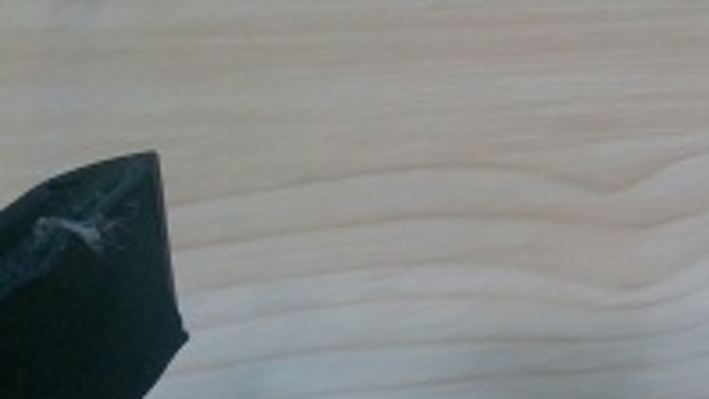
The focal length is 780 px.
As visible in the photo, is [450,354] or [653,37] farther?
[653,37]

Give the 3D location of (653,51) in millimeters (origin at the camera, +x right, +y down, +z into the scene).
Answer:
(80, -39, 195)

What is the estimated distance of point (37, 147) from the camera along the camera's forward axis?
0.602ft

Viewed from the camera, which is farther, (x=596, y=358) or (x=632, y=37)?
(x=632, y=37)

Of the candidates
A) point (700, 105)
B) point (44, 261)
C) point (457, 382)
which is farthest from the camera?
point (700, 105)

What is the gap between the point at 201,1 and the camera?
214 mm

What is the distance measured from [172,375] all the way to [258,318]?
0.71 inches

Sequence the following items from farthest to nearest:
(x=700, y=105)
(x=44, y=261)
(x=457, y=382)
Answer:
(x=700, y=105) → (x=457, y=382) → (x=44, y=261)

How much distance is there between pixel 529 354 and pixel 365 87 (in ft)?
0.260

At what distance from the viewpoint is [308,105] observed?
18.9cm

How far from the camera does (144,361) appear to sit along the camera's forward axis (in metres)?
0.082

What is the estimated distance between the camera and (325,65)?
0.197 metres

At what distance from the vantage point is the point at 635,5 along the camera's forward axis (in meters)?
0.207

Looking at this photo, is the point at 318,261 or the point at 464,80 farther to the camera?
the point at 464,80

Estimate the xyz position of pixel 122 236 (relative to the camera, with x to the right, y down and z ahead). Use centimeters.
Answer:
(-2.2, 0.3, 7.8)

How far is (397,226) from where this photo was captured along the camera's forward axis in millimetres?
165

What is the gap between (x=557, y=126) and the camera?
0.593ft

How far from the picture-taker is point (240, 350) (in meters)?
0.150

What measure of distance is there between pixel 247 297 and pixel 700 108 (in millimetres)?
117

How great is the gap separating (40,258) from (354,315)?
0.090 metres

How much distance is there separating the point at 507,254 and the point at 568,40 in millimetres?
71

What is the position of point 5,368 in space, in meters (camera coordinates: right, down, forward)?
(-0.026, 0.013, 0.064)

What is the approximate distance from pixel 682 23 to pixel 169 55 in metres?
0.137
